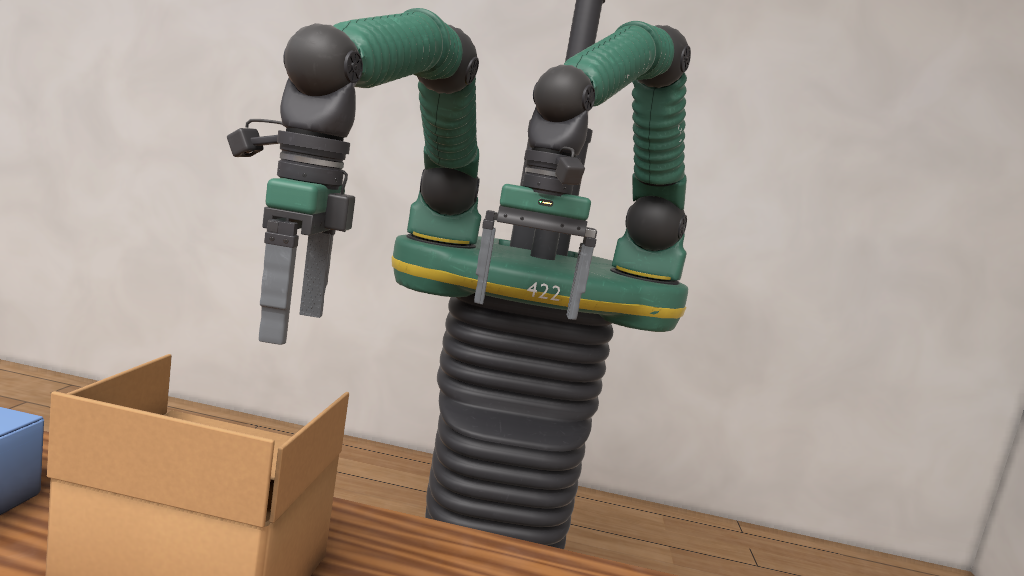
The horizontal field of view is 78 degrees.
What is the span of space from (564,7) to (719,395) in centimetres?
170.0

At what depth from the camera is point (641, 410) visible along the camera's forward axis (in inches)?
106.67

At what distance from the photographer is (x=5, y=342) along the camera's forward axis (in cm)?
302.3

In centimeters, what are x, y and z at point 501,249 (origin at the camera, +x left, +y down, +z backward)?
(2.1, -7.7, -126.5)

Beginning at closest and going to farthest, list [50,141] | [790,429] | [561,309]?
[561,309] < [790,429] < [50,141]

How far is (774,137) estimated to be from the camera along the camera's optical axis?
2.483 m

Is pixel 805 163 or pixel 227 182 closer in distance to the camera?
pixel 805 163

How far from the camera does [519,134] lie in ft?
8.517

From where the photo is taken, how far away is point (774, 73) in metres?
2.448

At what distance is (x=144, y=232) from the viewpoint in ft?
9.365

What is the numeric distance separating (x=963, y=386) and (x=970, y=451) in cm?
27.7

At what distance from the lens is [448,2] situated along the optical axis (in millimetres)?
2551

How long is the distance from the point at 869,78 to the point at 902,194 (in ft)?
1.520

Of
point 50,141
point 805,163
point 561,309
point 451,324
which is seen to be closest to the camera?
point 561,309

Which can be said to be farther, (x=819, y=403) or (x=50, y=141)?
(x=50, y=141)

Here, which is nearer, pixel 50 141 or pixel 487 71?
pixel 487 71

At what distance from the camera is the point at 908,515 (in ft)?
8.673

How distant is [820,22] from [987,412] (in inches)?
66.24

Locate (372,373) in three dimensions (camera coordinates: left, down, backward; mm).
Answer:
(622, 381, -2828)

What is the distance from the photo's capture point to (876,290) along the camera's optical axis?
8.282 feet

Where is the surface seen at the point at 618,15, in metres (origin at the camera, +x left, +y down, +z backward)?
(-0.417, -1.067, -2.483)

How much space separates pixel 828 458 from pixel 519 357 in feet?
6.675

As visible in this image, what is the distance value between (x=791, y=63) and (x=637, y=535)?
75.44 inches
